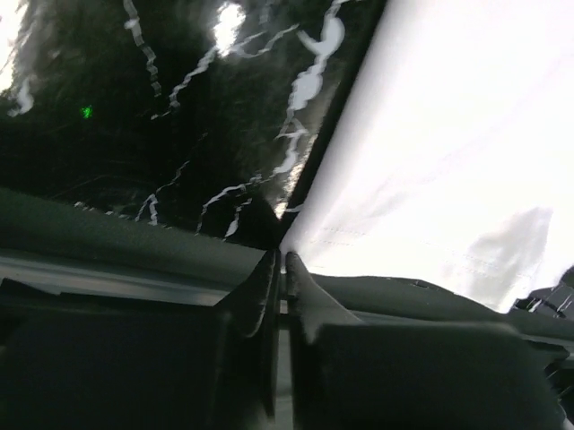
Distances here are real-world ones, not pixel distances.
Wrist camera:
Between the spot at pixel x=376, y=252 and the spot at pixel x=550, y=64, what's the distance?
A straight line from the spot at pixel x=376, y=252 to the spot at pixel x=550, y=64 would be 10.5 centimetres long.
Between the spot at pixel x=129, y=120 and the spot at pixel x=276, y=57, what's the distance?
A straight line from the spot at pixel x=129, y=120 to the spot at pixel x=276, y=57 would be 4.6 centimetres long.
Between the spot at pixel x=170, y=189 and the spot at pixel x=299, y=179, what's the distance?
A straight line from the spot at pixel x=170, y=189 to the spot at pixel x=299, y=179 would be 4.6 centimetres long.
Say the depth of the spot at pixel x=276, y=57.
The spot at pixel x=276, y=57 lies at roughly 10.3 centimetres from the camera.
